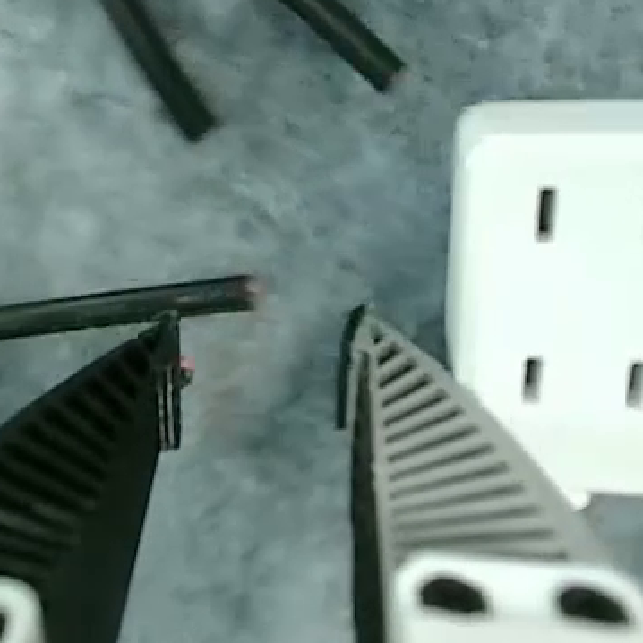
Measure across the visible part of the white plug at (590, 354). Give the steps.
Actual span ≈ 5.3 cm
Endpoints: (582, 494), (605, 100)
Apparent span = √((605 - 582)² + (494 - 100)²) = 395 px
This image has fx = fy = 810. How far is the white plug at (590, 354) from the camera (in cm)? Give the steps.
Depth = focal length · actual span / apparent span = 810 · 5.3 / 395 = 10.9 cm
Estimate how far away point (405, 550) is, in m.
0.080
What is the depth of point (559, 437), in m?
0.109
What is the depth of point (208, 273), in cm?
12.7
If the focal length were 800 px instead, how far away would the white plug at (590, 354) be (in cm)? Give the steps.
Depth = focal length · actual span / apparent span = 800 · 5.3 / 395 = 10.7 cm
